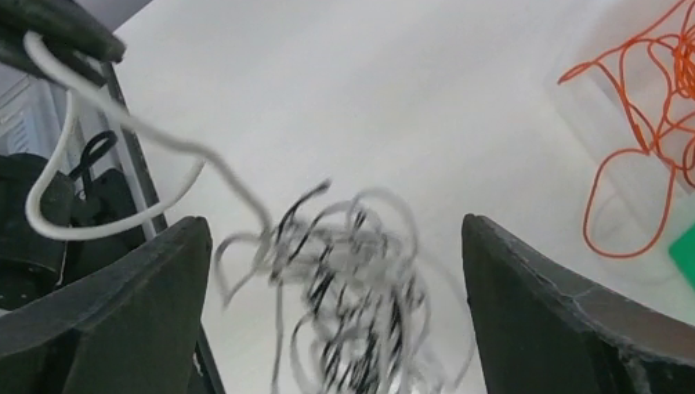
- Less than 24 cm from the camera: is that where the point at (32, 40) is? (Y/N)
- Y.
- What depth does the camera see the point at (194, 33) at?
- 56.0 cm.
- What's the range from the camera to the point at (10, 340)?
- 7.4 cm.
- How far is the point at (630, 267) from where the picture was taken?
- 32.9 cm.
